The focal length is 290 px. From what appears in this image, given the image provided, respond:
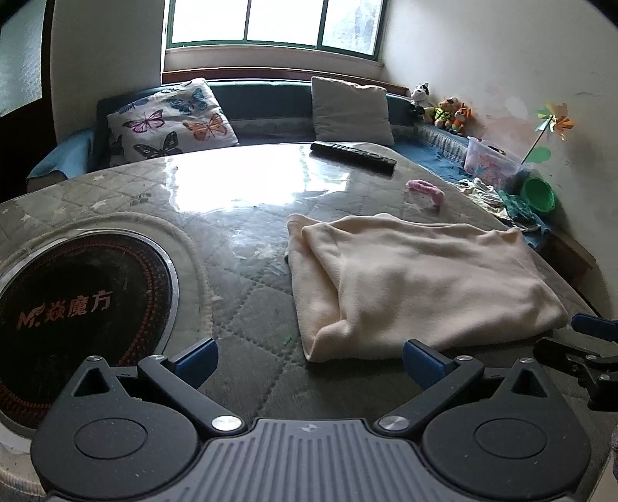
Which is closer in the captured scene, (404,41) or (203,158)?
(203,158)

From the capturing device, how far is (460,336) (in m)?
0.193

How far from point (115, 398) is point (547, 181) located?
6.791 ft

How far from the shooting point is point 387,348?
0.608ft

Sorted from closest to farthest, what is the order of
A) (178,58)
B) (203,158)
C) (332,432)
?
1. (332,432)
2. (203,158)
3. (178,58)

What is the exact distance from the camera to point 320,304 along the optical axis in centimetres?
21.9

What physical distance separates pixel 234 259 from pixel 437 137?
7.014 feet

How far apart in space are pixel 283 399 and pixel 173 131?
1431 mm

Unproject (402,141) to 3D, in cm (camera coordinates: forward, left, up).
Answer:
(195.8, -68.6, 99.1)

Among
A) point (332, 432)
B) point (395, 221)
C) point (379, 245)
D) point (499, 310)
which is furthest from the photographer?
point (395, 221)

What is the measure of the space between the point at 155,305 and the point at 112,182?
30.2 centimetres

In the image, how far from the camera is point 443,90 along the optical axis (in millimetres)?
1840

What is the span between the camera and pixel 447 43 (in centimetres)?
160.0

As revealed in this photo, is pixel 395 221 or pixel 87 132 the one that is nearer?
pixel 395 221

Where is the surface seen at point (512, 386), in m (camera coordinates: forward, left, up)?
(0.067, -0.061, -0.035)

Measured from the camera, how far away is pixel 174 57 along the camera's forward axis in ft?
5.336

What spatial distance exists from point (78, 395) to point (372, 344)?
0.166 meters

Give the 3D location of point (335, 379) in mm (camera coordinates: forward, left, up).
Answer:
(181, -15, -71)

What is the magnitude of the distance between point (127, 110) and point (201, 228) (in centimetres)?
141.8

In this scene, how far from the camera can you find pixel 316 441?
57mm

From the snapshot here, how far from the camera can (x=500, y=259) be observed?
27.4 cm

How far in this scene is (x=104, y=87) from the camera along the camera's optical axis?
114.0 centimetres

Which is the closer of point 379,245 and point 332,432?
point 332,432
